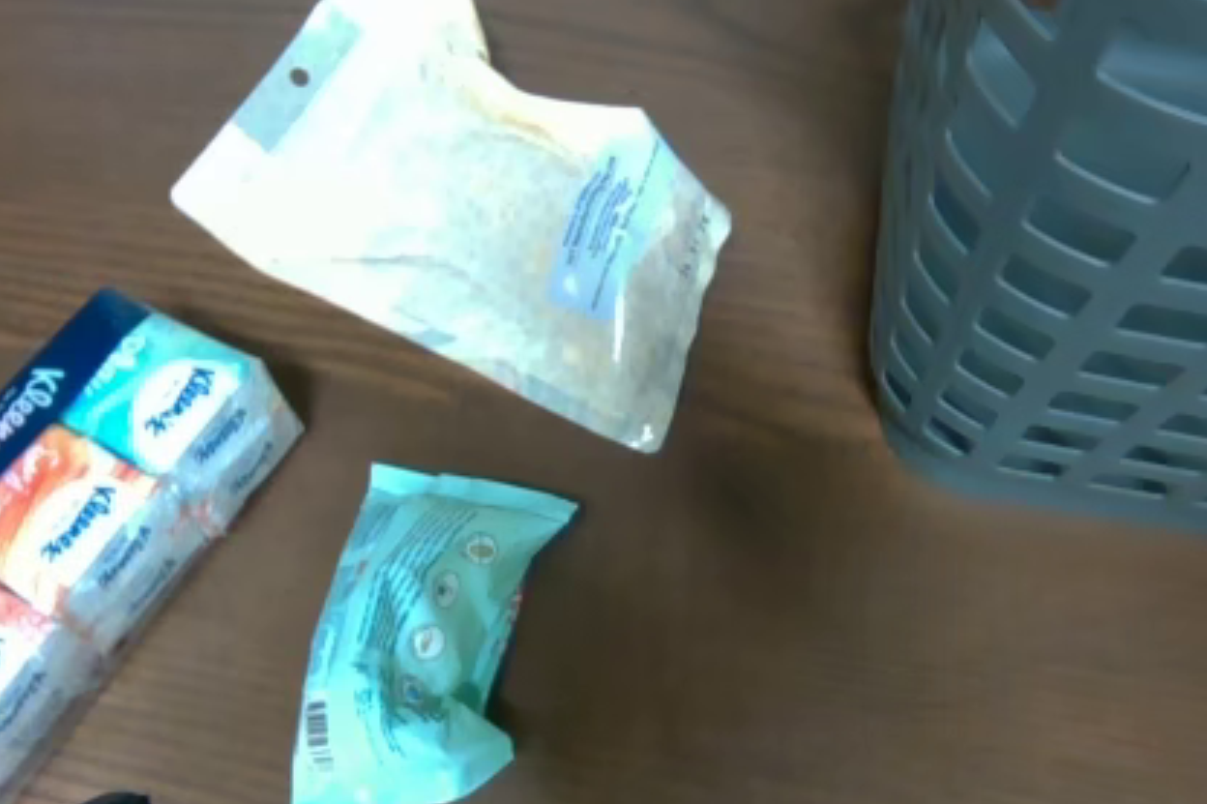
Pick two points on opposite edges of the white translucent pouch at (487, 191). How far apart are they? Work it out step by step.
Physical size: about 21.4 cm
Endpoints: (261, 82), (700, 295)
Size in the image = sqrt((700 - 261)^2 + (295 - 82)^2) = 488 px
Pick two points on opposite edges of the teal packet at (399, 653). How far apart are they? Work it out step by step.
Physical size: about 6.1 cm
Endpoints: (318, 633), (496, 677)
Size in the image = sqrt((496 - 318)^2 + (677 - 633)^2) = 183 px
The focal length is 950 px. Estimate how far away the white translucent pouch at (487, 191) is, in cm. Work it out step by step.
Depth = focal length * physical size / size in the image = 950 * 21.4 / 488 = 41.7 cm
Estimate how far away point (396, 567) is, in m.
0.305
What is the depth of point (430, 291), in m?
0.396
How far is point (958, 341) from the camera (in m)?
0.271
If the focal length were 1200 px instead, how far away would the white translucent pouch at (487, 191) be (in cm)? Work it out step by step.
Depth = focal length * physical size / size in the image = 1200 * 21.4 / 488 = 52.6 cm
